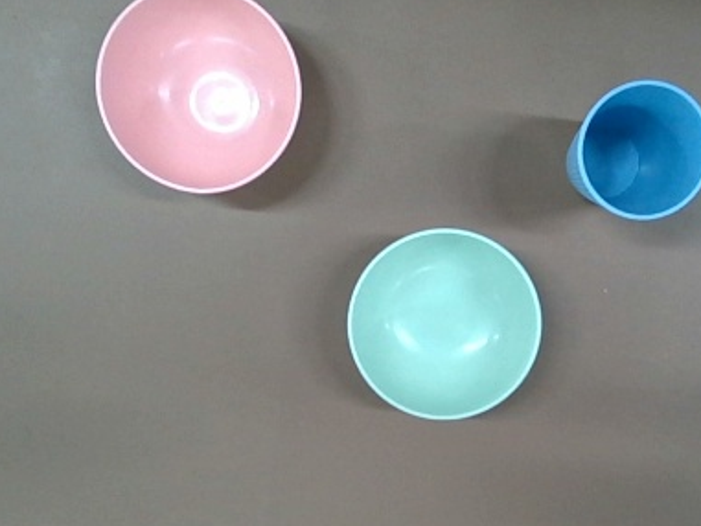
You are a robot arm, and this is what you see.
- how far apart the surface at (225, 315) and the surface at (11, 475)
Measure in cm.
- approx 21.8 cm
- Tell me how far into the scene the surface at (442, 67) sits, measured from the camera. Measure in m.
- It's about 0.534 m away.
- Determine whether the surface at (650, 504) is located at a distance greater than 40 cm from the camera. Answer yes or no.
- yes
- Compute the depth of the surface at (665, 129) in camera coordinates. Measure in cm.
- Somewhere near 46.2 cm.
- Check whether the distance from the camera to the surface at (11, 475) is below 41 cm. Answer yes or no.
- no
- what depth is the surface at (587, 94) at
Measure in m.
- Approximately 0.524 m.
